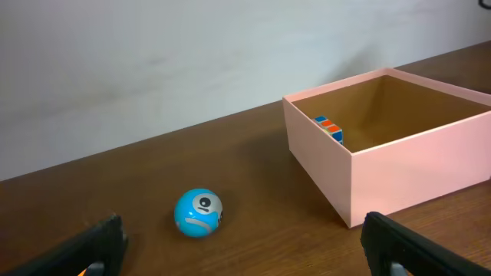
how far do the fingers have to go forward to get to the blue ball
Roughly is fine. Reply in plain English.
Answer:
Along where the gripper points, the separation between its tips and the blue ball is 152 mm.
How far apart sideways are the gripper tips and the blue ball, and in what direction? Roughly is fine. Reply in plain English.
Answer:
The lateral offset of the blue ball from the gripper fingertips is 55 mm left.
